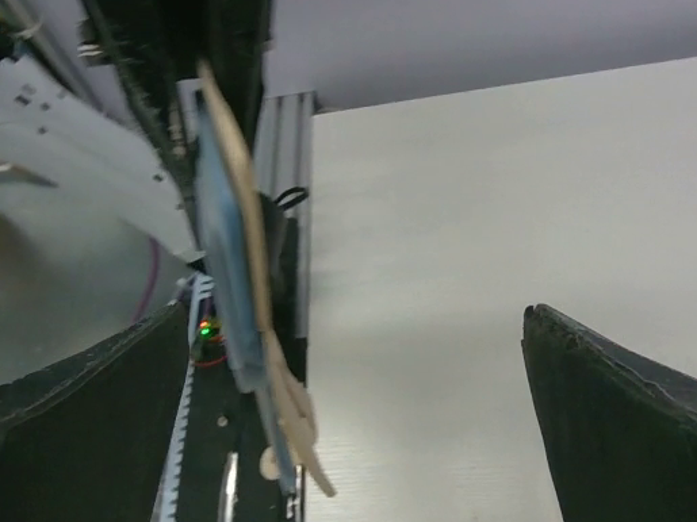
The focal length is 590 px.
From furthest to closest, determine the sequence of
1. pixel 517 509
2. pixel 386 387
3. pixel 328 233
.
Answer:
pixel 328 233 → pixel 386 387 → pixel 517 509

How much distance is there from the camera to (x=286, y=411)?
221 millimetres

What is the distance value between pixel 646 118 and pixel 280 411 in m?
0.607

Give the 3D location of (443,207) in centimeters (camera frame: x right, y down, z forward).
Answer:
(10.5, -5.9, 64.5)

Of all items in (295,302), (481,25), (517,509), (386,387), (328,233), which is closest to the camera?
(517,509)

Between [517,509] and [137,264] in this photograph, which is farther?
[137,264]

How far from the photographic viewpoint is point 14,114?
0.394 meters

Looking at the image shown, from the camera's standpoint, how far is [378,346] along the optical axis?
1.876 feet

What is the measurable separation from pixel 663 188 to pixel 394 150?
0.298 m

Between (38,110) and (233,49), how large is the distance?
0.271 m

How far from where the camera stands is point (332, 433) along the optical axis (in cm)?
53.5

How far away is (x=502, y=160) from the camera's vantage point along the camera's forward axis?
663 mm

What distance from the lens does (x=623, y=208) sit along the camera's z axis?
59.7cm

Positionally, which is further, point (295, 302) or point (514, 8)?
point (514, 8)

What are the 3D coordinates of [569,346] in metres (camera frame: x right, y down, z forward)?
(0.044, 0.017, 0.116)

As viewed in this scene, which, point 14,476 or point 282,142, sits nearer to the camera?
point 14,476

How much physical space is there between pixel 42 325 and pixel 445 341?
17.75 inches

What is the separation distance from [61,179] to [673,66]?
2.213ft

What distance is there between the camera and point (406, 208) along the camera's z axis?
0.654 m

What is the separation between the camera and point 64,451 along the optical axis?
8.8cm

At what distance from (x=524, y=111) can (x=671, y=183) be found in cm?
18.6

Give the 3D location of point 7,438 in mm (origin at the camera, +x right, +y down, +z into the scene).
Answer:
(-43, 22, 74)

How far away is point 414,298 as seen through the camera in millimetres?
592
